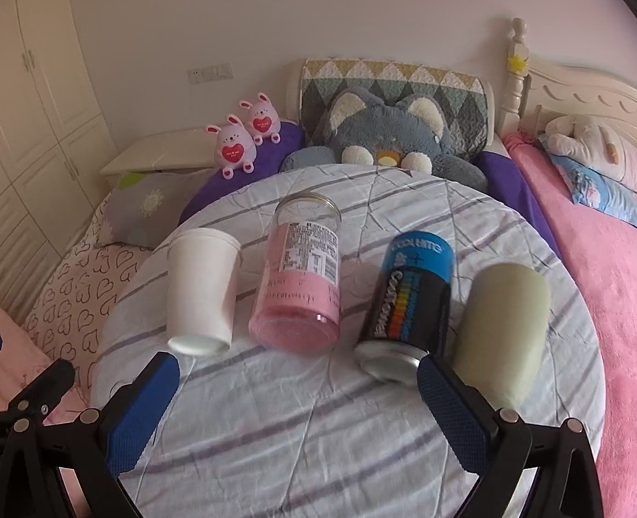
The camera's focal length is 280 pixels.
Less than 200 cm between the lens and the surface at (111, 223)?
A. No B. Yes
B
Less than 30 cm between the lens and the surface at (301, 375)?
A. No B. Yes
B
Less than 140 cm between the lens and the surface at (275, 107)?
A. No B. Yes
B
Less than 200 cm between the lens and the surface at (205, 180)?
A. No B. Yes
B
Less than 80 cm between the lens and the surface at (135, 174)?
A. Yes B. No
B
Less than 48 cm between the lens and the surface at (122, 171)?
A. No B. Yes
A
